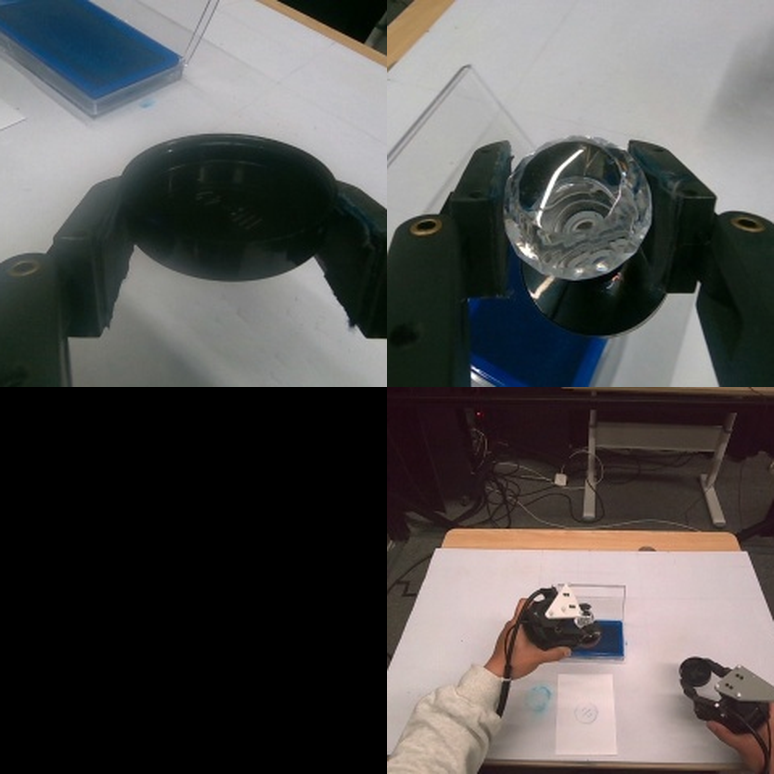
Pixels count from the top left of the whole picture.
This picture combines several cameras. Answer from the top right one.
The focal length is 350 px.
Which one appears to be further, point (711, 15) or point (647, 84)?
point (711, 15)

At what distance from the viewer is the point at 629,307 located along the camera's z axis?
0.329 feet

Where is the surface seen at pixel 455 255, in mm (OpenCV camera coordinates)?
(-25, 12, 67)

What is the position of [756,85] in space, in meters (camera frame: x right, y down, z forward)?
(0.133, -0.081, 0.276)

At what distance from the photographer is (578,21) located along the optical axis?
349mm

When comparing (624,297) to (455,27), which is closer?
(624,297)

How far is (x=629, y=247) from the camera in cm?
8.9

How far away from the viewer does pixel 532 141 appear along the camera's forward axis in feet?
0.903

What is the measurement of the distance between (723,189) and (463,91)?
6.74 inches

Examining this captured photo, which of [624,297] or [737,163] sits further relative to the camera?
[737,163]

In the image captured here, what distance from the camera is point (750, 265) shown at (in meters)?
0.068

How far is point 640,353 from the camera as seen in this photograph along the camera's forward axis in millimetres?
188

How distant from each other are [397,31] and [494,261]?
44.7 centimetres

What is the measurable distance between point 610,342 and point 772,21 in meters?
0.299

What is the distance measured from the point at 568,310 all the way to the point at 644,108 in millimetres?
211

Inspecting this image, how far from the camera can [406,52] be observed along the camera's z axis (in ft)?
1.185

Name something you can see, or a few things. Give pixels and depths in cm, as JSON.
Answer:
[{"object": "faceted crystal stamp", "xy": [578, 208], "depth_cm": 9.2}]

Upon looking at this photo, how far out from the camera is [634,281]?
102 millimetres
